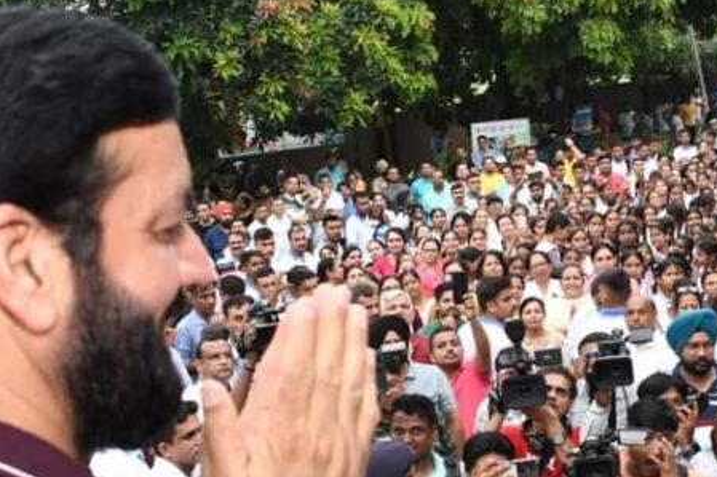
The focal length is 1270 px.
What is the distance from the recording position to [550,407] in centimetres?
532

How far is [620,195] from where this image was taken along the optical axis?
1608 centimetres

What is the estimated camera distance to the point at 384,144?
990 inches

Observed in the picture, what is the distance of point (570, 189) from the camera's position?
16805 mm

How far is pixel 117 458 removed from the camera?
17.4 feet

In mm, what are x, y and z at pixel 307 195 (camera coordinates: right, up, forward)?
(-578, 492, 14912)

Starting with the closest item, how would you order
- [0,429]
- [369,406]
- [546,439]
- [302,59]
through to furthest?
[0,429]
[369,406]
[546,439]
[302,59]

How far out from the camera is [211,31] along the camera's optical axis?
17148mm

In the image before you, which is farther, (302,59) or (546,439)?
(302,59)

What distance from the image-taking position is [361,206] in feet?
48.5

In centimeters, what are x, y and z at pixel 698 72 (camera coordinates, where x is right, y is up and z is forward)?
(845, 414, 3118)

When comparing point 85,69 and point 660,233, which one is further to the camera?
point 660,233

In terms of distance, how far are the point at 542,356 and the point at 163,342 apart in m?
4.80

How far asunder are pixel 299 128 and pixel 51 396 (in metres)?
20.3

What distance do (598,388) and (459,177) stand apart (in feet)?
38.7

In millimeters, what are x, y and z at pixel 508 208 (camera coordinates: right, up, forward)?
(1688, 340, 14179)

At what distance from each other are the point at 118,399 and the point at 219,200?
18181mm

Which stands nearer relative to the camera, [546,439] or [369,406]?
[369,406]

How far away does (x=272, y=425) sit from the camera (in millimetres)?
1297

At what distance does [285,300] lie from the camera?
8733 millimetres

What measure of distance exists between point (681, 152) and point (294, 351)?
69.4 feet

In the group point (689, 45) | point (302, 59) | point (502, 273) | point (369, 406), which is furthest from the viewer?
point (689, 45)

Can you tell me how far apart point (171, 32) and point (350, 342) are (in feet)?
52.5
